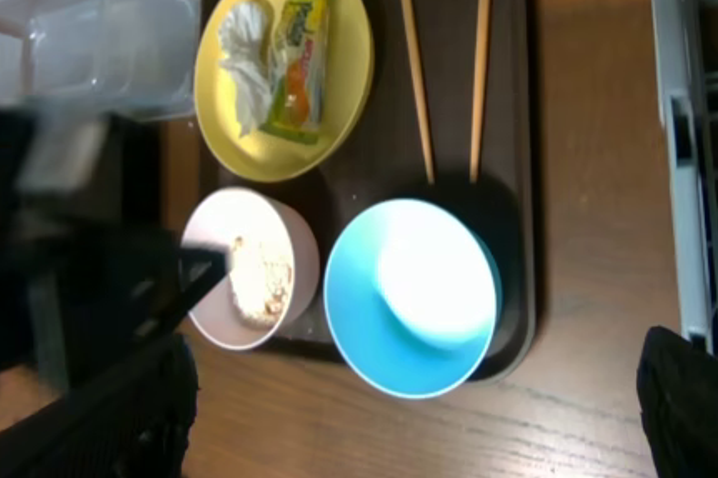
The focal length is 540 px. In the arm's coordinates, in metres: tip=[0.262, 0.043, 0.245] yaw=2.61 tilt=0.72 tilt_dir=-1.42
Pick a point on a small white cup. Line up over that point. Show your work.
Small white cup: pixel (235, 214)
Where the gripper would land: (618, 279)
Error right in the picture ≈ -0.282 m
Error up in the picture ≈ 0.043 m
Picture right, in the arm's axes = (cos(yaw), sin(yaw)) = (cos(2.61), sin(2.61)) = (-0.862, 0.507)
Picture up, in the arm's axes = (-sin(yaw), cos(yaw)) = (-0.507, -0.862)
Move = error right · picture right + error up · picture up = -0.282 · (-0.862, 0.507) + 0.043 · (-0.507, -0.862) = (0.221, -0.180) m
New position = tip + move = (0.262, 0.043) + (0.221, -0.180) = (0.483, -0.137) m
Distance to move = √(0.221² + (-0.180)²) = 0.285 m
Lined up to begin with (within 0.02 m)? 0.285 ≥ 0.02, so no
